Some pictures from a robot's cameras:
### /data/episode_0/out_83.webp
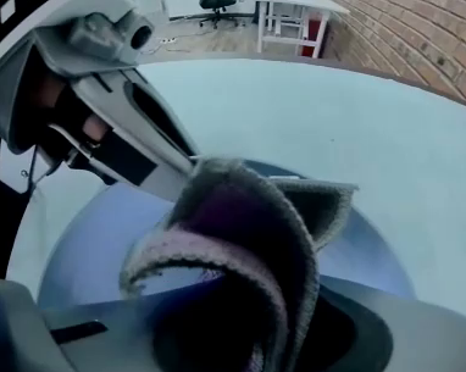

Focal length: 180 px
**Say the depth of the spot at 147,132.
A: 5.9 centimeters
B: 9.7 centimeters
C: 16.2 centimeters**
B: 9.7 centimeters

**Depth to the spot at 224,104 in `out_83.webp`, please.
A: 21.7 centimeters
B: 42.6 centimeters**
A: 21.7 centimeters

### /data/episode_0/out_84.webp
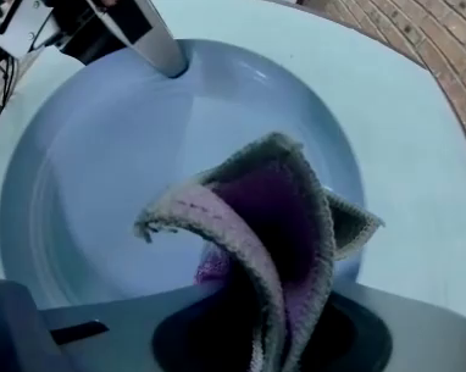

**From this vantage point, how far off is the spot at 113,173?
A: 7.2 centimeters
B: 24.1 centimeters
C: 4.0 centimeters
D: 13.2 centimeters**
D: 13.2 centimeters

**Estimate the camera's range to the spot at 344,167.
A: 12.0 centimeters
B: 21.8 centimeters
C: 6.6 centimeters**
A: 12.0 centimeters

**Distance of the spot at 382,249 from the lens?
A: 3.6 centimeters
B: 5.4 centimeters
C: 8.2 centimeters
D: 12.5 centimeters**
D: 12.5 centimeters

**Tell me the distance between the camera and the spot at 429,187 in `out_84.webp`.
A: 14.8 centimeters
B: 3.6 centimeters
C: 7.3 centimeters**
A: 14.8 centimeters

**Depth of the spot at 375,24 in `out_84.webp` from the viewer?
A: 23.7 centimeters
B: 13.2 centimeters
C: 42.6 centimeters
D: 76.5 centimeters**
C: 42.6 centimeters

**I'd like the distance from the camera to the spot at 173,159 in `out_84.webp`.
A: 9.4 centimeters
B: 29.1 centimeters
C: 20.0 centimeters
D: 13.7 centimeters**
D: 13.7 centimeters

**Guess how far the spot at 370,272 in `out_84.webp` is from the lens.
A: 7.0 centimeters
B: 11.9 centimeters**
B: 11.9 centimeters

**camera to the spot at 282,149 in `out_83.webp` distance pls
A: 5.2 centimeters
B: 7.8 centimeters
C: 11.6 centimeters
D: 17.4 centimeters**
D: 17.4 centimeters

